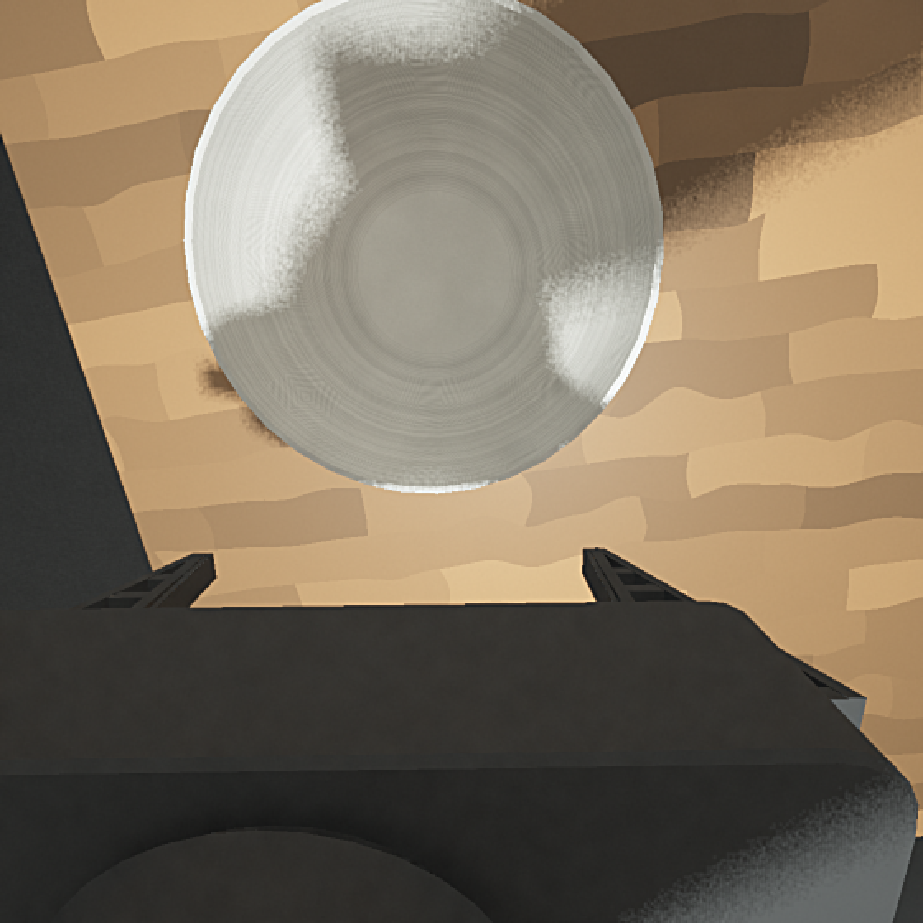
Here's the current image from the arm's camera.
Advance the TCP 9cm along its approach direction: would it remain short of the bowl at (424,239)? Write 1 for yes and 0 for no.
1

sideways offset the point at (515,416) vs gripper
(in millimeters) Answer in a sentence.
Lining my fingers up with the point at (515,416) takes a sideways move of 45mm to the right.

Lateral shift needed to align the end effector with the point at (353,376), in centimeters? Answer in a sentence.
The left/right gap between the gripper fingers and the point at (353,376) measures 3.9cm to the left.

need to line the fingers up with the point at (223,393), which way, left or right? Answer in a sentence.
To reach the point at (223,393), the hand has to go left.

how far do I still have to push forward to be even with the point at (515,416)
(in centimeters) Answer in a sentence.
In the pointing direction, the distance still to close between the jaws and the point at (515,416) is 12.9cm.

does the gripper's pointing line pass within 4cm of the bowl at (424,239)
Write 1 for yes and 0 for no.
0

